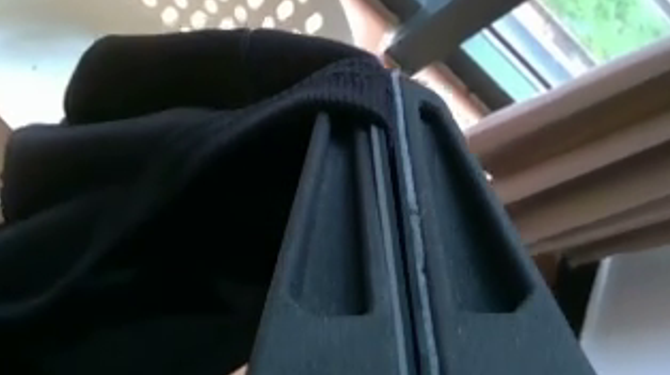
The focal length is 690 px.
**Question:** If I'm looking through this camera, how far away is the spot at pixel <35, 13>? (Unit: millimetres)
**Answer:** About 721 mm from the camera.

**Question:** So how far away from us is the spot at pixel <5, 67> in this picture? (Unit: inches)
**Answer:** Roughly 27.2 in from the viewpoint.

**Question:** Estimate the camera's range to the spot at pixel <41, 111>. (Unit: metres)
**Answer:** The spot at pixel <41, 111> sits about 0.713 m away.

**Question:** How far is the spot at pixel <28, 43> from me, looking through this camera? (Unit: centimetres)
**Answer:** Close to 71.6 cm.

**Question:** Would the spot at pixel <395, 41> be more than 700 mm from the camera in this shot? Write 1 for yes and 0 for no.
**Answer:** 1

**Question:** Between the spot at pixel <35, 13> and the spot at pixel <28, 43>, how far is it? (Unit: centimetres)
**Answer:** The distance is about 3.4 cm.

